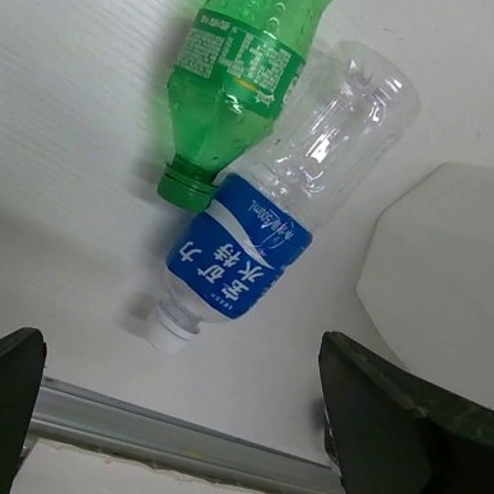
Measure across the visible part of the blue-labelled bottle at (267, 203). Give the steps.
Real size: about 21.1 cm
Edges: (151, 343), (388, 59)
Size in the image = sqrt((388 - 151)^2 + (343 - 59)^2) = 370 px
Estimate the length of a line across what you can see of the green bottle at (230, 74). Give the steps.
Real size: about 5.7 cm
Edges: (182, 51), (284, 100)
Size in the image = sqrt((284 - 182)^2 + (100 - 51)^2) = 113 px
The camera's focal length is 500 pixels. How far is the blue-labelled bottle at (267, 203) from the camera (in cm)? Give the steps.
Depth = focal length * real size / size in the image = 500 * 21.1 / 370 = 28.5 cm
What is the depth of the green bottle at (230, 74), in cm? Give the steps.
Depth = focal length * real size / size in the image = 500 * 5.7 / 113 = 25.2 cm
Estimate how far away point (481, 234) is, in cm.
29.3
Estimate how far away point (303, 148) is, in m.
0.275
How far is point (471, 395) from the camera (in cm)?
28.3
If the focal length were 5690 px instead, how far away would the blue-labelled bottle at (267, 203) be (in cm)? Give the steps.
Depth = focal length * real size / size in the image = 5690 * 21.1 / 370 = 324.5 cm
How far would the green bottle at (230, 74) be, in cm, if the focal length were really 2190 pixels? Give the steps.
Depth = focal length * real size / size in the image = 2190 * 5.7 / 113 = 110.5 cm
